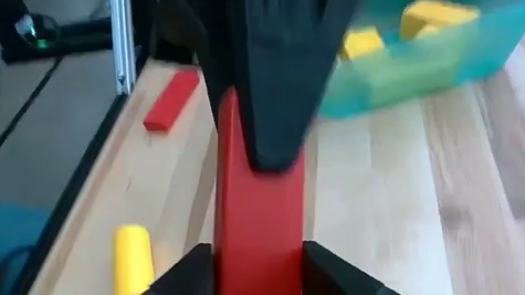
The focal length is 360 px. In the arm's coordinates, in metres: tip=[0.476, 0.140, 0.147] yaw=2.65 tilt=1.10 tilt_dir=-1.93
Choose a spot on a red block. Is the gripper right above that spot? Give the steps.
Red block: pixel (260, 197)
Where the gripper would land: (250, 259)
Offset right in the picture ≈ 0.006 m
Offset up in the picture ≈ 0.009 m
Picture right, in the arm's axes = (cos(yaw), sin(yaw)) = (cos(2.65), sin(2.65)) = (-0.882, 0.472)
Picture up, in the arm's axes = (-sin(yaw), cos(yaw)) = (-0.472, -0.882)
Move = offset right × picture right + offset up × picture up = 0.006 × (-0.882, 0.472) + 0.009 × (-0.472, -0.882) = (-0.010, -0.005) m
Target = tip + move = (0.476, 0.140) + (-0.010, -0.005) = (0.466, 0.135) m
Distance to move = √((-0.010)² + (-0.005)²) = 0.011 m
Lined up (within 0.02 m)? 0.011 < 0.02, so yes
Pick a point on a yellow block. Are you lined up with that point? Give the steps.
Yellow block: pixel (363, 42)
Where the gripper would land: (250, 259)
Offset right in the picture ≈ 0.114 m
Offset up in the picture ≈ 0.296 m
Picture right, in the arm's axes = (cos(yaw), sin(yaw)) = (cos(2.65), sin(2.65)) = (-0.882, 0.472)
Picture up, in the arm's axes = (-sin(yaw), cos(yaw)) = (-0.472, -0.882)
Move = offset right × picture right + offset up × picture up = 0.114 × (-0.882, 0.472) + 0.296 × (-0.472, -0.882) = (-0.240, -0.207) m
Target = tip + move = (0.476, 0.140) + (-0.240, -0.207) = (0.236, -0.067) m
Distance to move = √((-0.240)² + (-0.207)²) = 0.317 m
Lined up (within 0.02 m)? 0.317 ≥ 0.02, so no
